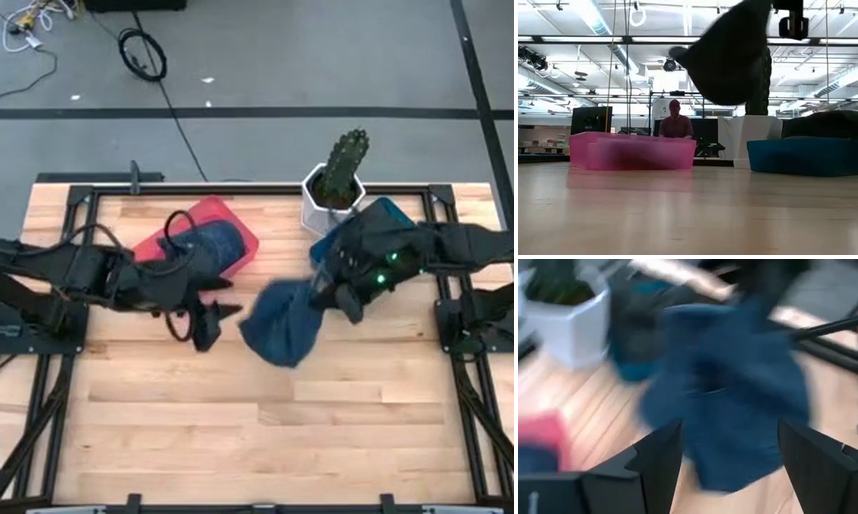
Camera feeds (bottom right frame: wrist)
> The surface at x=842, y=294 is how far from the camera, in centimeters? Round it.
267 centimeters.
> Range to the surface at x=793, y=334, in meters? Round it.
0.59 meters.
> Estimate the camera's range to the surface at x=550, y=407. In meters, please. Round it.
0.44 meters.
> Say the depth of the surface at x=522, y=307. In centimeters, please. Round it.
38 centimeters.
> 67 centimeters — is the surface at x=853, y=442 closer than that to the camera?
Yes.
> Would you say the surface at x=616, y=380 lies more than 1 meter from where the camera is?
No.
